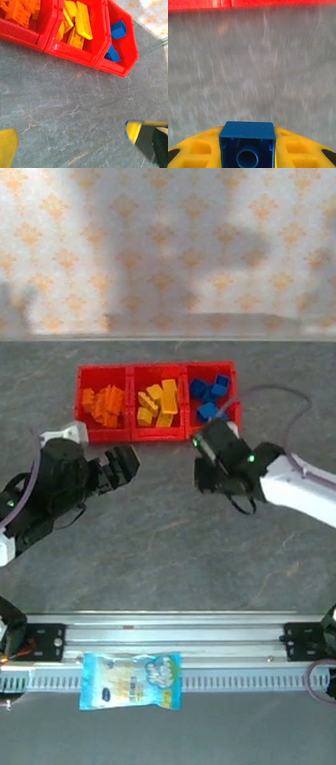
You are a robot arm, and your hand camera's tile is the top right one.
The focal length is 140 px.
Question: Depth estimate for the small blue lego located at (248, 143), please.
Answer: 2.8 inches.

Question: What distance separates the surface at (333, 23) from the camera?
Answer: 6.6 inches.

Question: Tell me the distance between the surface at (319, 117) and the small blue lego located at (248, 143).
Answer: 5.0 inches.

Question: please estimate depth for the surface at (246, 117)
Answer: 7.1 inches.

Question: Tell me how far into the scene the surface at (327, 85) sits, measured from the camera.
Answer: 6.6 inches.

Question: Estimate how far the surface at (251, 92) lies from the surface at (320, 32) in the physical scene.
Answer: 4.6 inches.

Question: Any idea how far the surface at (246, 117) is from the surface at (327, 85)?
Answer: 4.3 inches.

